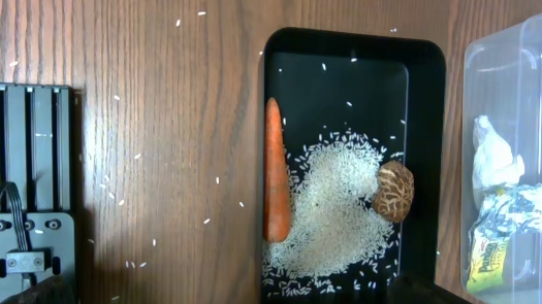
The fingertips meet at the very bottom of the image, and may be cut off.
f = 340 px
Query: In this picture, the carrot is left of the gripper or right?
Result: right
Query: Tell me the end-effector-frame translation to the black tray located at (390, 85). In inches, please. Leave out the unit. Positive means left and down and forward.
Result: (-6.6, -0.1, 11.4)
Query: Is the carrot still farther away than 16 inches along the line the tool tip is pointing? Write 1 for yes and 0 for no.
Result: 0
